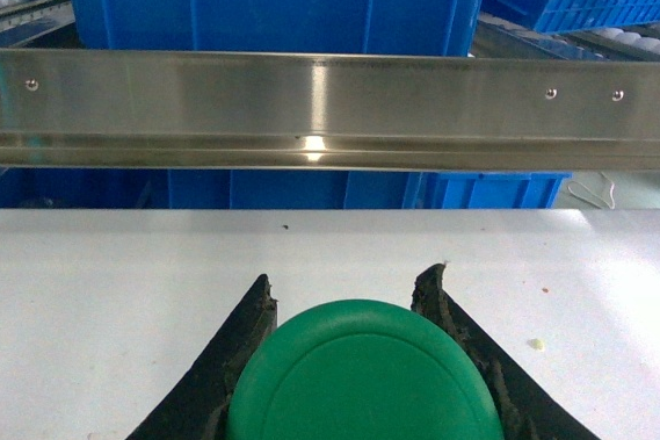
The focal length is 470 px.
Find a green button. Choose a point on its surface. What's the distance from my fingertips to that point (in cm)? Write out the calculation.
Where the fingertips would meet: at (343, 288), depth: about 10.1 cm
Green button: at (355, 376), depth: about 6.6 cm
Ahead = object depth - fingertip depth = 6.6 - 10.1 = -3.5 cm
Right of the fingertips: about -0.1 cm
Down from the fingertips: about 0.5 cm
Total distance = sqrt(ahead^2 + right^2 + down^2) = sqrt((-3.5)^2 + (-0.1)^2 + 0.5^2) = 3.5 cm
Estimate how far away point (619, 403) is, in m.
0.327
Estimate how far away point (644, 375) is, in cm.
34.4
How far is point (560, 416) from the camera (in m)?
0.064
